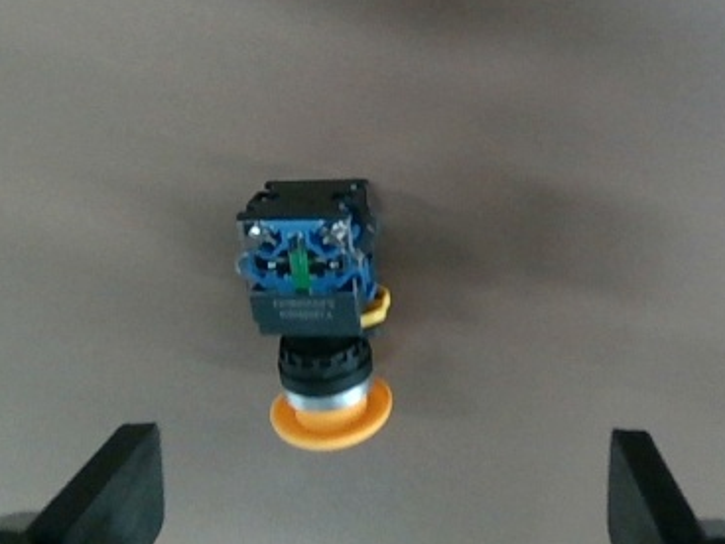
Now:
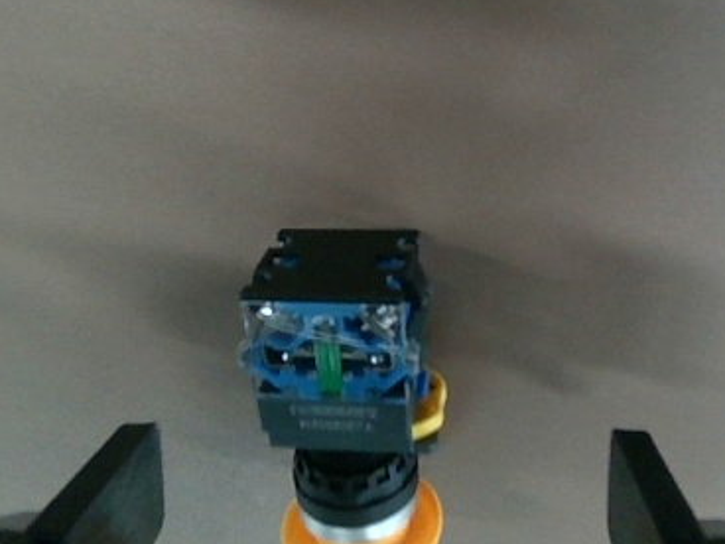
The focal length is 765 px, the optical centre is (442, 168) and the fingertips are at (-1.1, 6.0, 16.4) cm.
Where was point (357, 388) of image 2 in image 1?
[320, 285]
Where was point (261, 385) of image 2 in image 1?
[252, 286]
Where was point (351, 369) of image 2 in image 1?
[315, 271]
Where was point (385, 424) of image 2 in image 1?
[340, 313]
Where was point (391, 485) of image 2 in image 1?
[348, 366]
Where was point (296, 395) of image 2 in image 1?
[277, 292]
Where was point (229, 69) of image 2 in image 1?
[228, 51]
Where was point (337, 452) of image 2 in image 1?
[308, 338]
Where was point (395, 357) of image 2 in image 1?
[345, 260]
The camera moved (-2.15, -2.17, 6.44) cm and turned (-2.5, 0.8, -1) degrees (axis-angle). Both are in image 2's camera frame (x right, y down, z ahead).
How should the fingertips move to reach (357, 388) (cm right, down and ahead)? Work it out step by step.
In image 1: (320, 285)
Lens distortion: small
Without the rotation = (320, 285) rotated by (2.5, -0.8, 1) degrees = (308, 249)
Shift in y = 249 - 388 = -139 px
Pixels from centre = 249 - 168 = 81 px
Depth = (focal length × move down - pixels from centre × move ahead) / shift = (765 × (-2.17) - 81 × 6.44) / (-139) = (-1660.05 - 521.64) / (-139) = -2181.69 / (-139) = 15.7 cm
Right of the camera = (x - centre x) × depth / focal length = (357 - 442) × 15.7 / 765 = -1.7 cm
Down from the camera = (y - centre y) × depth / focal length = (388 - 168) × 15.7 / 765 = 4.5 cm
Offset = (right, down, depth) - fingertips = (-1.7, 4.5, 15.7) - (-1.1, 6.0, 16.4) = (-0.6, -1.5, -0.7) cm
If I closed now, would that point be between the fingertips? maybe
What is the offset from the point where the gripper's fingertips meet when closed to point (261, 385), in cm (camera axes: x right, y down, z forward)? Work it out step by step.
In image 1: (252, 286)
Lens distortion: small
Without the rotation = (252, 286) rotated by (2.5, -0.8, 1) degrees = (240, 249)
Shift in y = 249 - 385 = -136 px
Pixels from centre = 249 - 168 = 81 px
Depth = (focal length × move down - pixels from centre × move ahead) / shift = (765 × (-2.17) - 81 × 6.44) / (-136) = (-1660.05 - 521.64) / (-136) = -2181.69 / (-136) = 16.0 cm
Right of the camera = (x - centre x) × depth / focal length = (261 - 442) × 16.0 / 765 = -3.8 cm
Down from the camera = (y - centre y) × depth / focal length = (385 - 168) × 16.0 / 765 = 4.5 cm
Offset = (right, down, depth) - fingertips = (-3.8, 4.5, 16.0) - (-1.1, 6.0, 16.4) = (-2.7, -1.5, -0.4) cm
If I closed now, would that point be between the fingertips? maybe
